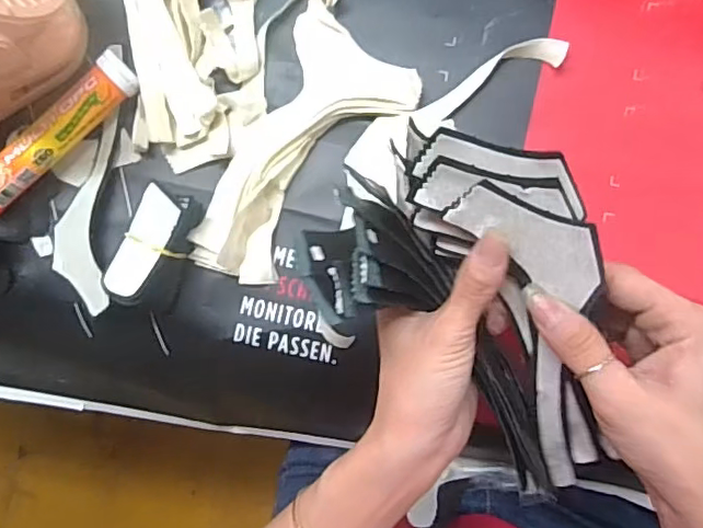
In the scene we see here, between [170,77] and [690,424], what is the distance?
1.174 ft

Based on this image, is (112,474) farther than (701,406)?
Yes

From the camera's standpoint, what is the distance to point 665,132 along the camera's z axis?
1.315 feet

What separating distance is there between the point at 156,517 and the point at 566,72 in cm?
105.9

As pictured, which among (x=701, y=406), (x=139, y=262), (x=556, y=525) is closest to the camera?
(x=701, y=406)

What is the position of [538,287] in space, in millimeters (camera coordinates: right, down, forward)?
(89, 11, 294)

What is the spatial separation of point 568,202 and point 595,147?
0.492 ft

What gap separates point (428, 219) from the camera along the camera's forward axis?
0.993ft

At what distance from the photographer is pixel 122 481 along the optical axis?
3.714 ft

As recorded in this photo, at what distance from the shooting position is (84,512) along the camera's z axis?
3.698ft

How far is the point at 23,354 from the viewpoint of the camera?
18.80 inches

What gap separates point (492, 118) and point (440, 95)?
0.122 ft

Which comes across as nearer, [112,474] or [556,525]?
[556,525]

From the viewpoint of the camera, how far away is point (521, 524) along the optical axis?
47.7cm

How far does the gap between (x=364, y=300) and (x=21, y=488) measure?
1107 mm

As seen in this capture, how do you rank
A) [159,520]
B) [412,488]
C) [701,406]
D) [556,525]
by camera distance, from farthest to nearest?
1. [159,520]
2. [556,525]
3. [412,488]
4. [701,406]

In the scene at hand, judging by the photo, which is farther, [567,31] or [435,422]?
[567,31]

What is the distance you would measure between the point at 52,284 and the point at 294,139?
0.192 meters

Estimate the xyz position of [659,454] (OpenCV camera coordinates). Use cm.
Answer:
(13.3, 8.2, 26.5)

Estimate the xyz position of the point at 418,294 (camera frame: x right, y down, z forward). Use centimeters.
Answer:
(3.4, 1.5, 31.0)

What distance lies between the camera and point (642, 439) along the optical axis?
26.8 centimetres

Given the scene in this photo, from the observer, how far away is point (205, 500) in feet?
3.669

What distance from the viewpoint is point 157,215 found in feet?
1.264
